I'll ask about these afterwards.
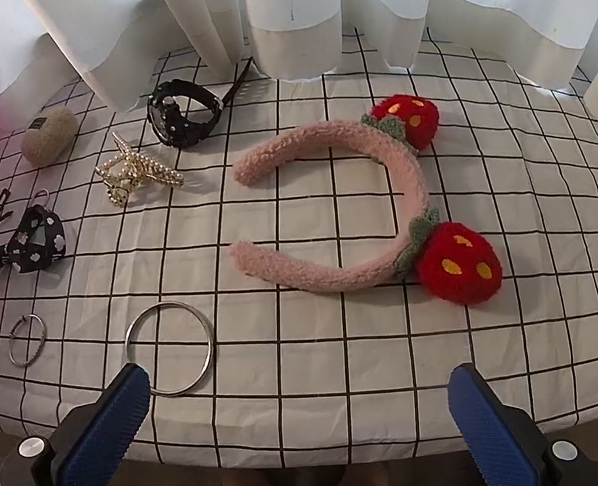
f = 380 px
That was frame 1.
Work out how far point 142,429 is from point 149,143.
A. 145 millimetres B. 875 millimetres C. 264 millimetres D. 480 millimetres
C.
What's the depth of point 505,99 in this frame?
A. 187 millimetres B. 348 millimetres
B.
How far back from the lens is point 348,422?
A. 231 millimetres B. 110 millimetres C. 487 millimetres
A.
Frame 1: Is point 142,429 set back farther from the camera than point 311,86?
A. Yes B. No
B.
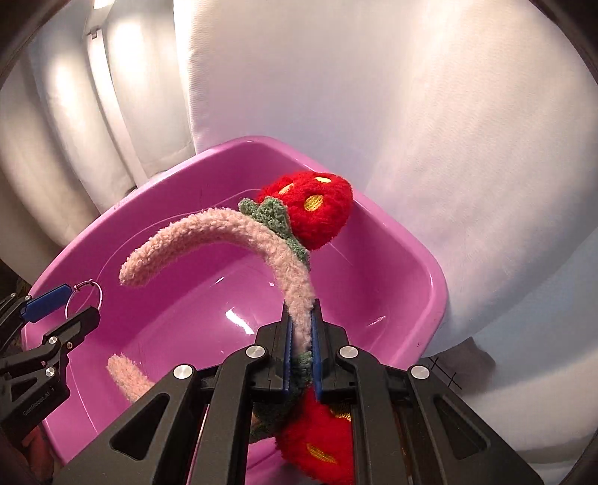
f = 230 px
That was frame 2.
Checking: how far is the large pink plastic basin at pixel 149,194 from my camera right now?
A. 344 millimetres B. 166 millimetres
B.
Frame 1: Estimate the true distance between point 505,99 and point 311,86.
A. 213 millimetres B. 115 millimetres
A.
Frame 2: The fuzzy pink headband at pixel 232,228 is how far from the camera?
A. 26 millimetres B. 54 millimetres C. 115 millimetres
C.
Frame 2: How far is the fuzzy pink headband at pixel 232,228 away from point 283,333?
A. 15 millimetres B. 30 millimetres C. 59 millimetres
C.
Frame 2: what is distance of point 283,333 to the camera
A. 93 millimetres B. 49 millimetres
A.
